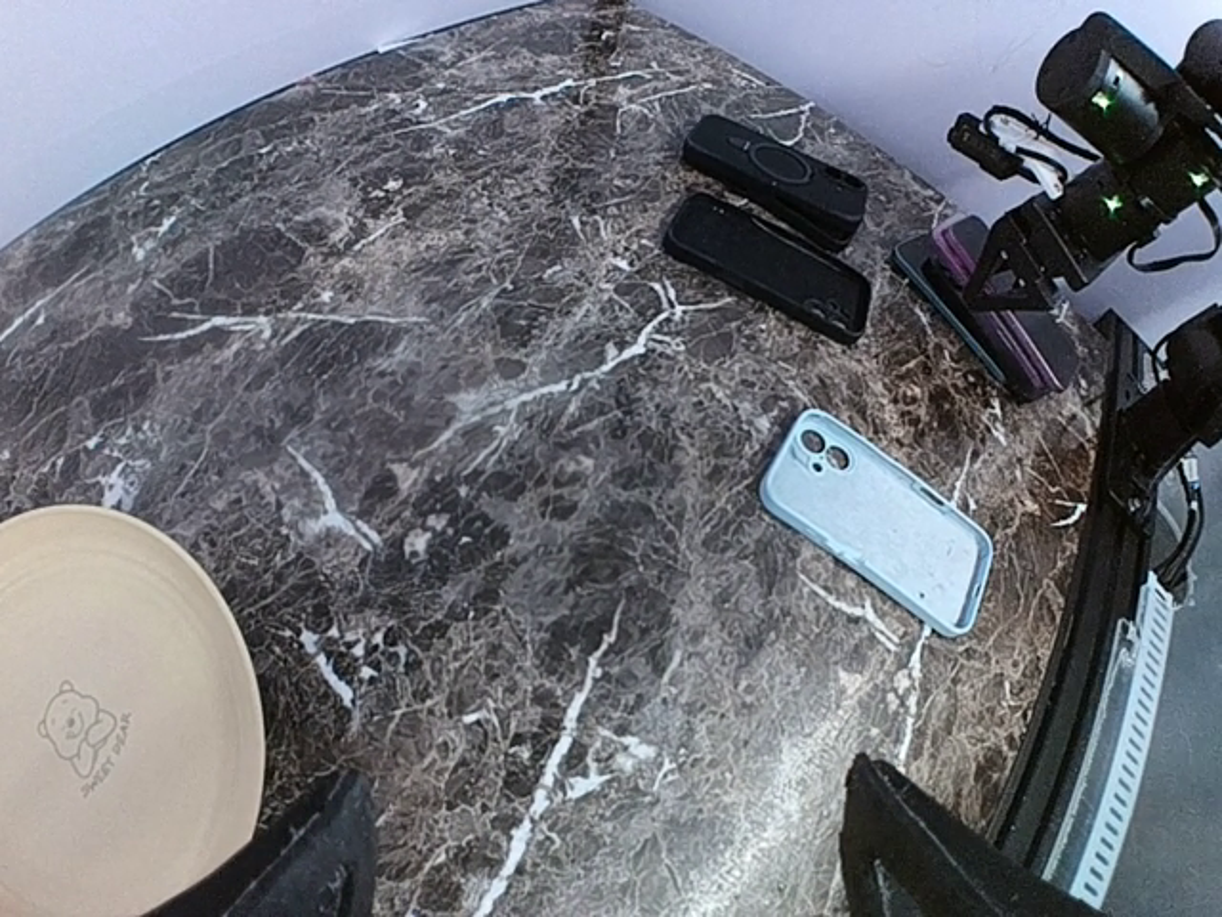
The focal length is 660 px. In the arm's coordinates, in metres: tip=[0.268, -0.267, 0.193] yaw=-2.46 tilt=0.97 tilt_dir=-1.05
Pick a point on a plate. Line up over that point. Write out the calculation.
Plate: pixel (115, 669)
Spot straight below the gripper: (506, 811)
Gap right in the image ≈ -0.178 m
Gap up in the image ≈ 0.036 m
Image right, in the arm's axes = (cos(yaw), sin(yaw)) = (cos(-2.46), sin(-2.46)) = (-0.777, -0.630)
Image up, in the arm's axes = (-sin(yaw), cos(yaw)) = (0.630, -0.777)
Move = gap right × image right + gap up × image up = -0.178 × (-0.777, -0.630) + 0.036 × (0.630, -0.777) = (0.161, 0.084) m
Target = tip + move = (0.268, -0.267) + (0.161, 0.084) = (0.429, -0.183) m
Length of the move = √(0.161² + 0.084²) = 0.182 m
Lined up before moving (within 0.02 m)? 0.182 ≥ 0.02, so no
